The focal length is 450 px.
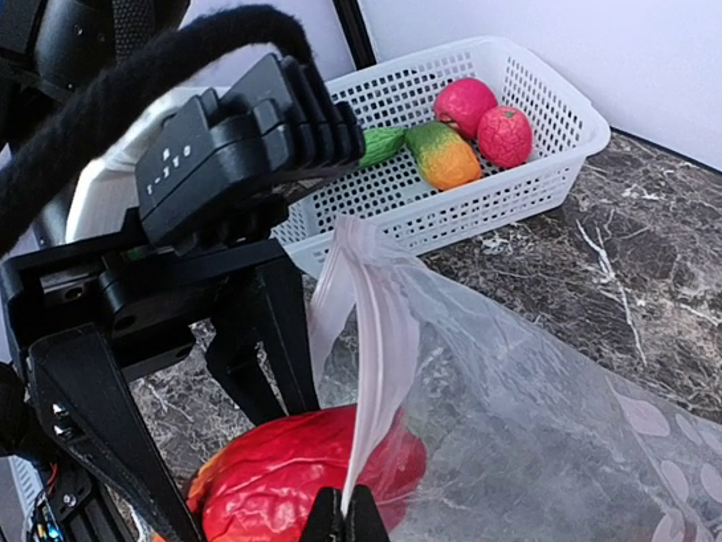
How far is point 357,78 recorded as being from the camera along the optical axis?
20.69 inches

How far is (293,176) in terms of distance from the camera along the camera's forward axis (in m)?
0.084

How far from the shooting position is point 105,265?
12.2 cm

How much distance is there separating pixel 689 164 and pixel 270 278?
0.526 meters

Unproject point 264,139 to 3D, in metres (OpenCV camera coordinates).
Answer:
(-0.017, -0.023, 0.076)

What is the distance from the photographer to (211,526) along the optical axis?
0.110m

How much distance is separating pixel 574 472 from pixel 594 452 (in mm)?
20

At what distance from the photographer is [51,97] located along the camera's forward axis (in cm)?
13.4

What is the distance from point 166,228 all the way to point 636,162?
53.4 centimetres

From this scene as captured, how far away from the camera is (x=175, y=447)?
1.307ft

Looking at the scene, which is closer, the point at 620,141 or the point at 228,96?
the point at 228,96

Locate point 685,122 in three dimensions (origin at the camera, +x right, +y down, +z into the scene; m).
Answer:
(0.398, -0.180, 0.437)

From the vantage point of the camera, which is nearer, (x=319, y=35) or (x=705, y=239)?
(x=705, y=239)

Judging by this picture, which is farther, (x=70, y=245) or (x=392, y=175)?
(x=392, y=175)

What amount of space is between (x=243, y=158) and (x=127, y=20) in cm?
9.7

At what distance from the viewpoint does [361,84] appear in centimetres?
53.0

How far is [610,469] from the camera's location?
0.268 meters

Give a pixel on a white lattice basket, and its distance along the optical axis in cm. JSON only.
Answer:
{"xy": [514, 200], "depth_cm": 40.8}
